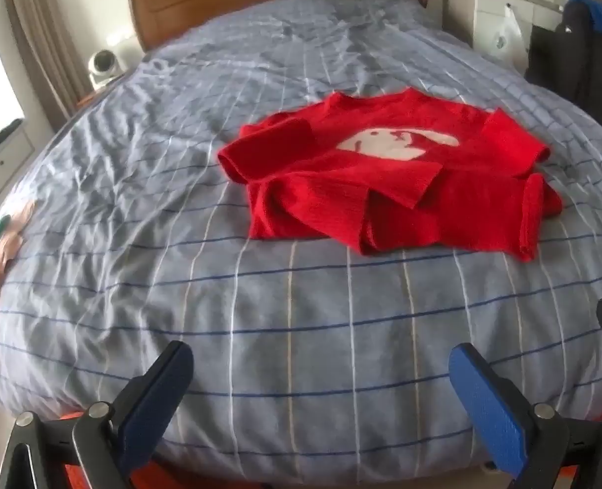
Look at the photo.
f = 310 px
Operator: depth of point column 495, row 427
Give it in cm. Return JSON.
Robot: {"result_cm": 6.3}
Operator: If you stretched a string from point column 161, row 193 straight to point column 495, row 427, how long would it be in cm? Return JSON.
Robot: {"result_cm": 44.2}
Operator: Report the depth value at point column 365, row 18. Give it in cm. Return JSON.
Robot: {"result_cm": 112.2}
Operator: Which one is less deep in the scene, point column 161, row 193 or point column 201, row 330? Return JSON.
Robot: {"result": "point column 201, row 330"}
Operator: what depth is point column 309, row 159 at
Give it in cm. Return JSON.
Robot: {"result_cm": 37.5}
Operator: Can you tell if point column 476, row 448 is more than 8 centimeters away from the camera? Return JSON.
Robot: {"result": true}
